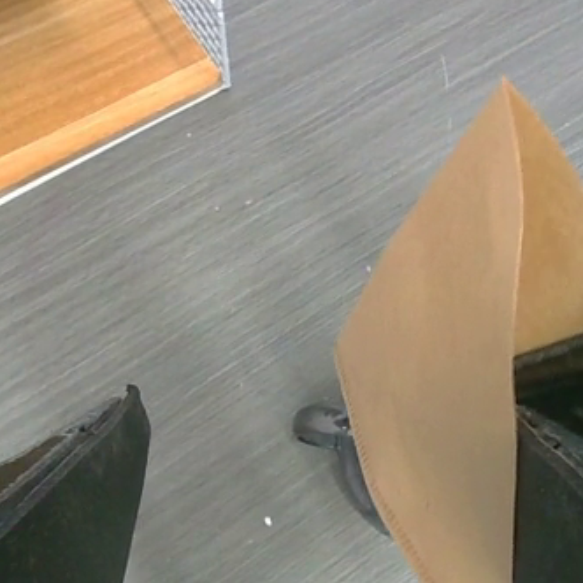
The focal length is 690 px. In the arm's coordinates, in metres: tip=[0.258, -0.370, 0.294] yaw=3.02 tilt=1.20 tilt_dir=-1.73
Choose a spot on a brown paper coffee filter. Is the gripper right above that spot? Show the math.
Brown paper coffee filter: at (496, 271)
Going straight down, the gripper lands at: (272, 511)
Gap right in the image ≈ 0.031 m
Gap up in the image ≈ 0.024 m
Image right, in the arm's axes = (cos(yaw), sin(yaw)) = (cos(3.02), sin(3.02)) = (-0.993, 0.121)
Image up, in the arm's axes = (-sin(yaw), cos(yaw)) = (-0.121, -0.993)
Move = gap right × image right + gap up × image up = 0.031 × (-0.993, 0.121) + 0.024 × (-0.121, -0.993) = (-0.034, -0.020) m
Target = tip + move = (0.258, -0.370) + (-0.034, -0.020) = (0.224, -0.390) m
Distance to move = √((-0.034)² + (-0.020)²) = 0.039 m
Lined up (within 0.02 m)? 0.039 ≥ 0.02, so no
